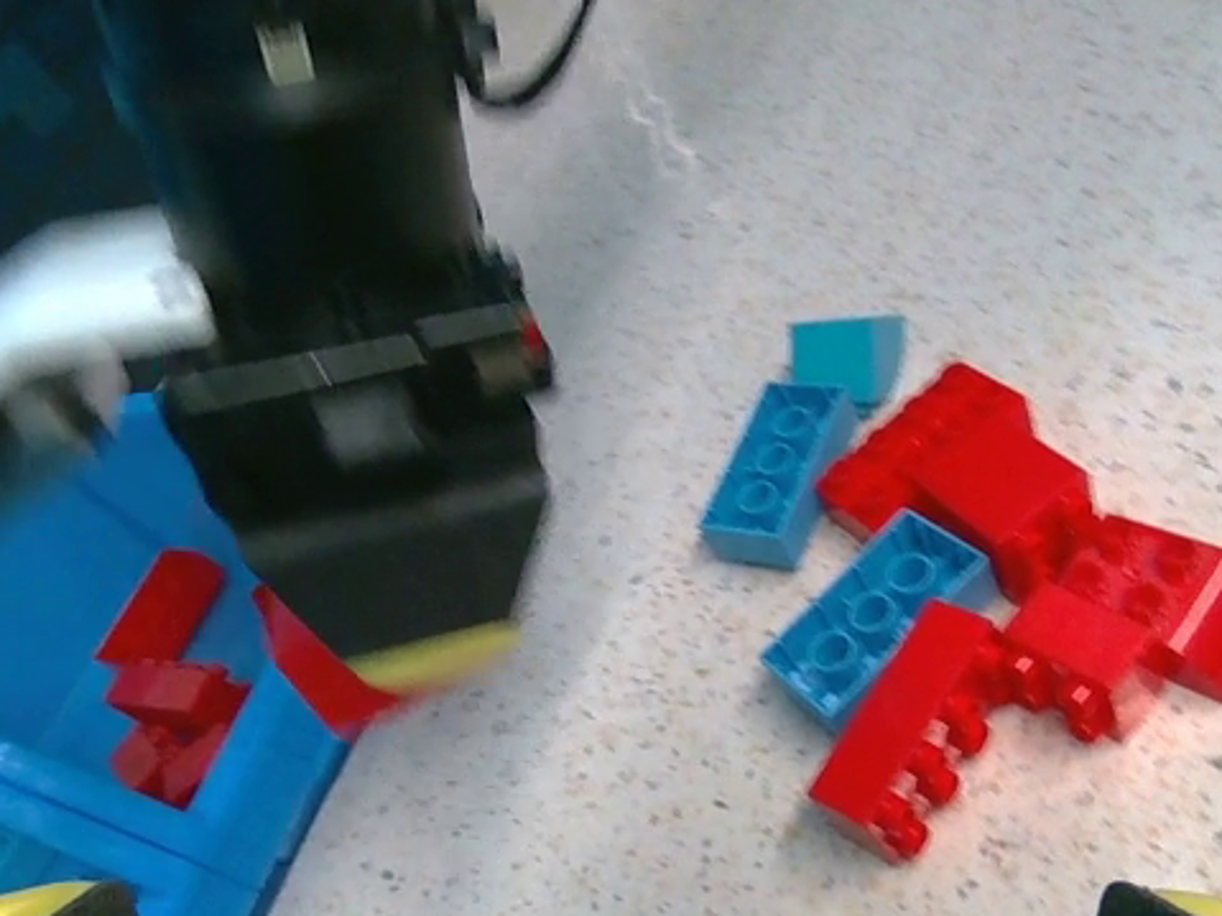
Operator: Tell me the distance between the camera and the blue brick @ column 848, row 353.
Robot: around 34.3cm
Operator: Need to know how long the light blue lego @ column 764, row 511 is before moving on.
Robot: around 6.9cm
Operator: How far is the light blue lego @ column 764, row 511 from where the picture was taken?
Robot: around 32.5cm
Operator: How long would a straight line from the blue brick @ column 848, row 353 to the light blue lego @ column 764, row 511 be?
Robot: around 6.7cm
